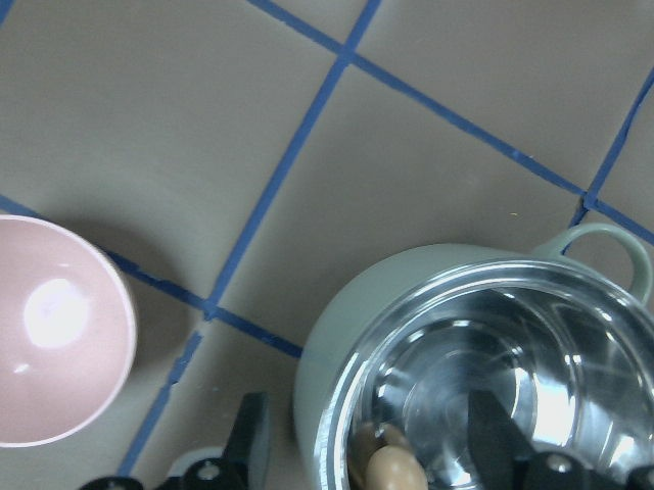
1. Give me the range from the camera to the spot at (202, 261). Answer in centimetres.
37.7
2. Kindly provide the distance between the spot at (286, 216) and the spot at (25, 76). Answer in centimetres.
22.5
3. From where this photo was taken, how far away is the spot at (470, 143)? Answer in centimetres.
40.0
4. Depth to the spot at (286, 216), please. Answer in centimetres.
38.4
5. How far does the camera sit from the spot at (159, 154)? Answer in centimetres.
37.1
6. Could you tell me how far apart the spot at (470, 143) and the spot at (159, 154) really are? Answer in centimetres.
25.4
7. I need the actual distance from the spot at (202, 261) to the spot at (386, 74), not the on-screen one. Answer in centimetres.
21.5
